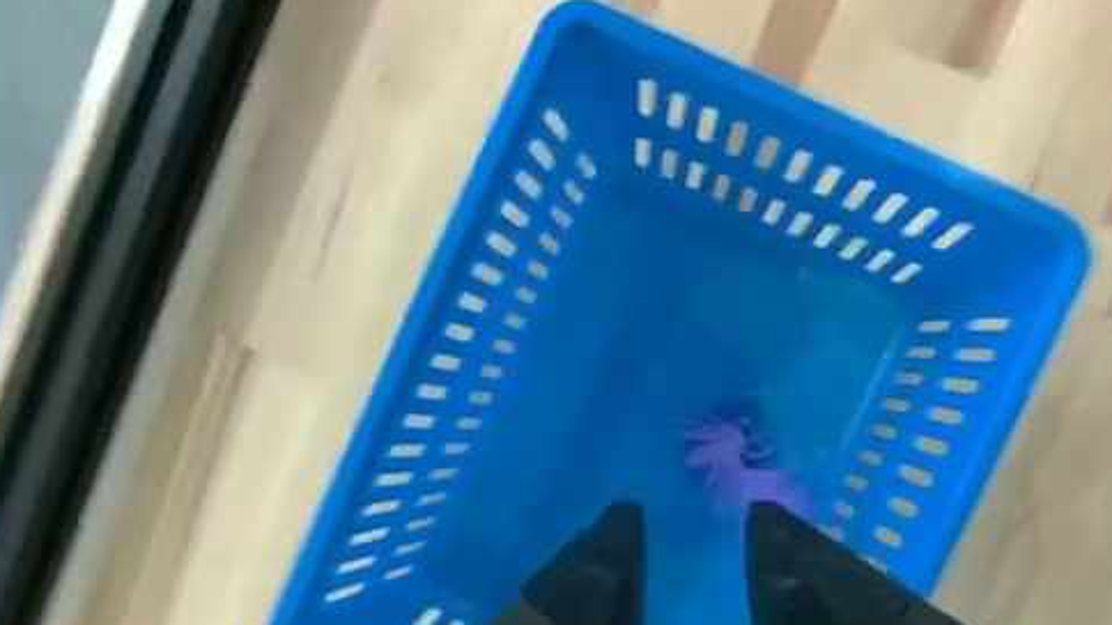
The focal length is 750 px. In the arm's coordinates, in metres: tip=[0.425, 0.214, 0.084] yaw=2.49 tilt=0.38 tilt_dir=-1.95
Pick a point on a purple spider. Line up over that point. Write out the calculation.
Purple spider: at (734, 460)
Spot straight below the gripper: (709, 490)
Gap right in the picture ≈ 0.006 m
Gap up in the picture ≈ 0.008 m
Picture right, in the arm's axes = (cos(yaw), sin(yaw)) = (cos(2.49), sin(2.49)) = (-0.795, 0.606)
Picture up, in the arm's axes = (-sin(yaw), cos(yaw)) = (-0.606, -0.795)
Move = gap right × picture right + gap up × picture up = 0.006 × (-0.795, 0.606) + 0.008 × (-0.606, -0.795) = (-0.010, -0.003) m
Goal = tip + move = (0.425, 0.214) + (-0.010, -0.003) = (0.415, 0.211) m
Length of the move = √((-0.010)² + (-0.003)²) = 0.010 m
Lined up already (within 0.02 m)? 0.010 < 0.02, so yes
